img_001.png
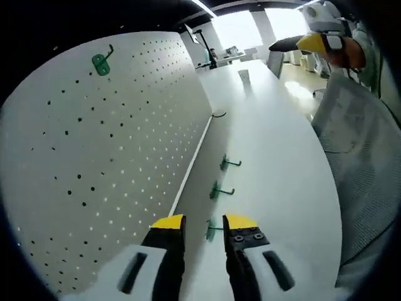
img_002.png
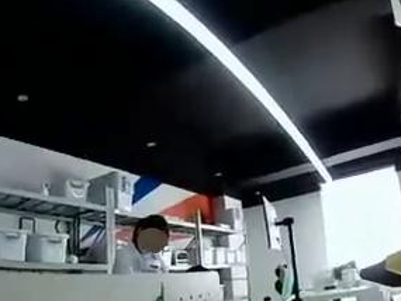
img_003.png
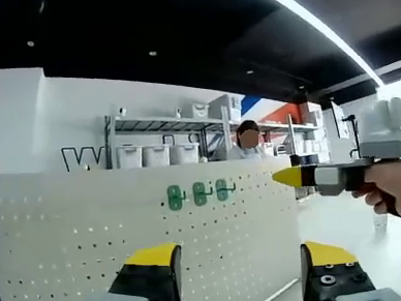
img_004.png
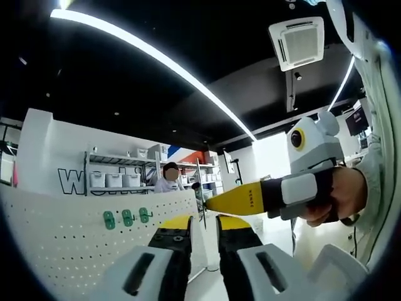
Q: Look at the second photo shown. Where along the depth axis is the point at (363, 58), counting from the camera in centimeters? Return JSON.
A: {"answer_cm": 283.5}
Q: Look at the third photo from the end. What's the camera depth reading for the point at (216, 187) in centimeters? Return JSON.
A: {"answer_cm": 535.7}
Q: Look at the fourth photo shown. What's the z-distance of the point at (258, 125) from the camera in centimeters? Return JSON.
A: {"answer_cm": 466.1}
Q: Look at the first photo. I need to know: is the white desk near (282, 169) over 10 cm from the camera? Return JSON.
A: {"answer": true}
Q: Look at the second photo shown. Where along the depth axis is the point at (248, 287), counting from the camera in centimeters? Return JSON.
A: {"answer_cm": 474.2}
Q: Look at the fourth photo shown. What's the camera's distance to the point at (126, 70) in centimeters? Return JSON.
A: {"answer_cm": 157.5}
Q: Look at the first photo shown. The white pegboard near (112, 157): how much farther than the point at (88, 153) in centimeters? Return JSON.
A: {"answer_cm": 3.6}
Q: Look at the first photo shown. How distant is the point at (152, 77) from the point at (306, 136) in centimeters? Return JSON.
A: {"answer_cm": 39.8}
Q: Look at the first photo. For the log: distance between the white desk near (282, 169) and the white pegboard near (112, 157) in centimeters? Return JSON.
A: {"answer_cm": 31.1}
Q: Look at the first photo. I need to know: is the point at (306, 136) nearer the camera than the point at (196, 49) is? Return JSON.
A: {"answer": true}
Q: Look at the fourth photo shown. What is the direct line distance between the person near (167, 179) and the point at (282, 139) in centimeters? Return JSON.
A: {"answer_cm": 516.7}
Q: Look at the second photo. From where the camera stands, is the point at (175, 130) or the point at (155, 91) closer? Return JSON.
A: {"answer": "point at (155, 91)"}
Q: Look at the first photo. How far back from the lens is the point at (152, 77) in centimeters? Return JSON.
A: {"answer_cm": 23.4}
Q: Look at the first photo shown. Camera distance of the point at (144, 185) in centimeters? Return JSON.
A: {"answer_cm": 21.2}
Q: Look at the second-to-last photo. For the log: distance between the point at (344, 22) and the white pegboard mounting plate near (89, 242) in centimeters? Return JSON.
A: {"answer_cm": 359.3}
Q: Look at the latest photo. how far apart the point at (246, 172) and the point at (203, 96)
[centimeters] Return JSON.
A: {"answer_cm": 394.8}
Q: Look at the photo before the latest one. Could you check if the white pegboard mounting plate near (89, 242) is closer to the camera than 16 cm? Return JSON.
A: {"answer": false}
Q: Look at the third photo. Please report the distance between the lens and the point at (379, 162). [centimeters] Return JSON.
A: {"answer_cm": 19.1}
